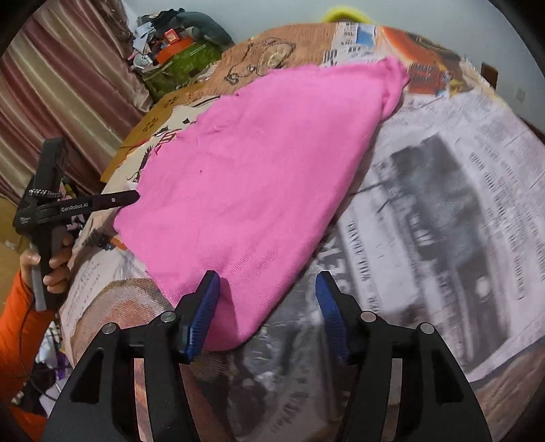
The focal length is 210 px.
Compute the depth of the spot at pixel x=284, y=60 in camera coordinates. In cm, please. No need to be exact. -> I'd say 38 cm.
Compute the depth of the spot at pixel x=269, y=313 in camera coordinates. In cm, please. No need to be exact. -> I'd say 11 cm.
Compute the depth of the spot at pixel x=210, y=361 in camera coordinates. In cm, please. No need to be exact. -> I'd say 10 cm.
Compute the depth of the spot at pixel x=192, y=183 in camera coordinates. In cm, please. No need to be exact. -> I'd say 18 cm.
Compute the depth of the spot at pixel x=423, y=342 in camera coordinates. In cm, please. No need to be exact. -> I'd say 5 cm.
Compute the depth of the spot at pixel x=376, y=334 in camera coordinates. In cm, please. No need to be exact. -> I'd say 6 cm.
